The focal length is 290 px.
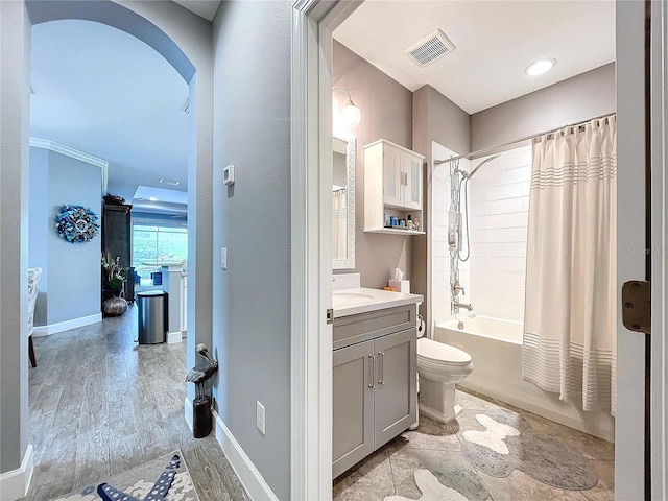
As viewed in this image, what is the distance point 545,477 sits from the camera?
1.53 m

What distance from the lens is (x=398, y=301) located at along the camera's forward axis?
171 cm

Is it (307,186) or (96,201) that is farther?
(96,201)

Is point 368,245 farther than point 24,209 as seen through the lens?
Yes

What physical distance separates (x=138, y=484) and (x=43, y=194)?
183 inches

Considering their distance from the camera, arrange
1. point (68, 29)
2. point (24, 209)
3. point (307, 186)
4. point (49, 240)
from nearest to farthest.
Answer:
1. point (307, 186)
2. point (24, 209)
3. point (68, 29)
4. point (49, 240)

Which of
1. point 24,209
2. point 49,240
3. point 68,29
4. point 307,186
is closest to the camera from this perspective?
point 307,186

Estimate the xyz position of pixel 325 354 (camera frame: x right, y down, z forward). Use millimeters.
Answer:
(-34, 395, 1102)

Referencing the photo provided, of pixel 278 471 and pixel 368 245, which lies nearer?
pixel 278 471

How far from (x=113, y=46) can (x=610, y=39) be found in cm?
370

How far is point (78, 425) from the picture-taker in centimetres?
192

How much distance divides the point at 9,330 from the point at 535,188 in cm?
330

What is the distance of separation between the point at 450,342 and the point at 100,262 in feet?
18.8

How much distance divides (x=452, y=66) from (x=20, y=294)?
325 cm

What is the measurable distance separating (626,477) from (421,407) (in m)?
1.84

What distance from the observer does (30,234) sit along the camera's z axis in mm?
4086

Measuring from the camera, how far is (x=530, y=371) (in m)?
2.15

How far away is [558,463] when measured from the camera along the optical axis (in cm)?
163

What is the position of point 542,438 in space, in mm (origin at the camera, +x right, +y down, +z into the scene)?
(1330, 1203, 1849)

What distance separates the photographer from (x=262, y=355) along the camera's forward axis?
1319 mm

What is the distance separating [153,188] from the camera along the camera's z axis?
259 inches

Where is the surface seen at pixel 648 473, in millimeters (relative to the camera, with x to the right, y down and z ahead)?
(491, 348, 452)

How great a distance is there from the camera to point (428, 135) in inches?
106
